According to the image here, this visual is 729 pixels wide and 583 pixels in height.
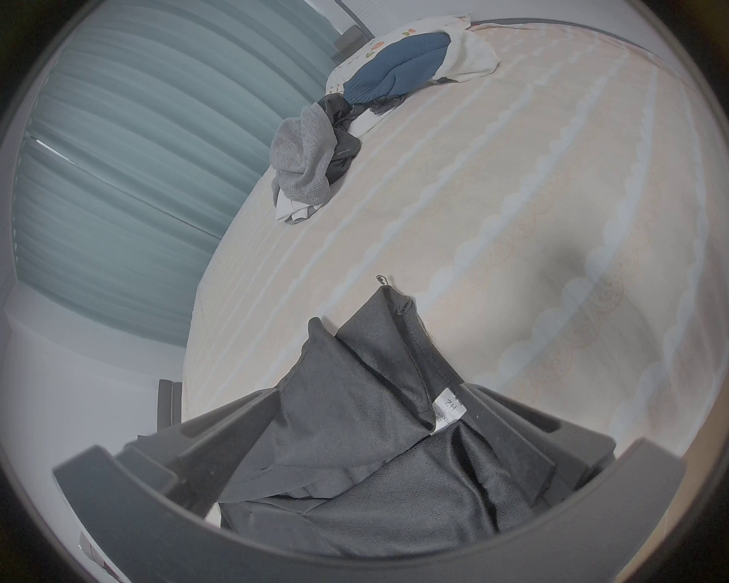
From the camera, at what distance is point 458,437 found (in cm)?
9.7

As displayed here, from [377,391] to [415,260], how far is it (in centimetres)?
11.5

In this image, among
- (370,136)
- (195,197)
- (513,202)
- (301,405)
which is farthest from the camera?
(195,197)

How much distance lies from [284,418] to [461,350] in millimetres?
200

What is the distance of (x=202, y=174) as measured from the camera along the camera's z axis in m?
0.973

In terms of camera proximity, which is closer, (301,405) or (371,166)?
(301,405)

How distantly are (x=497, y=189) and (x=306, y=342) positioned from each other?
0.805 feet

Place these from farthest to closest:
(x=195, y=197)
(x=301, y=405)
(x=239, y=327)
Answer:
(x=195, y=197), (x=239, y=327), (x=301, y=405)

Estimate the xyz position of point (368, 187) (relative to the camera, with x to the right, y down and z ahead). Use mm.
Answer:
(5, -143, 250)

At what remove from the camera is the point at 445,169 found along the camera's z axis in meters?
0.180

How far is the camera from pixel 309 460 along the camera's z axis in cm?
15.7

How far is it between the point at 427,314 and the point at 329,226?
7.65 inches

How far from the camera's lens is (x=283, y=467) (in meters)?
0.174

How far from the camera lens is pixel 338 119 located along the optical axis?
31.6 centimetres

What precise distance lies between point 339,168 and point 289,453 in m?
0.410

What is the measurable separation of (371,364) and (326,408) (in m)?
0.067

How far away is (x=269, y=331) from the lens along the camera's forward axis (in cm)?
28.3

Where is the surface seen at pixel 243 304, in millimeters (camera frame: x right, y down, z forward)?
(-266, 29, 395)

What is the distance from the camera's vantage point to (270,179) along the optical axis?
28.74 inches

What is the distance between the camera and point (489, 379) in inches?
4.17

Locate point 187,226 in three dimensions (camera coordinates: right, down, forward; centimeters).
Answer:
(-134.2, -50.0, 114.1)

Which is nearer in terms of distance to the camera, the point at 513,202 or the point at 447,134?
the point at 513,202

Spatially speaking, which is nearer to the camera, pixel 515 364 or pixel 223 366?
pixel 515 364
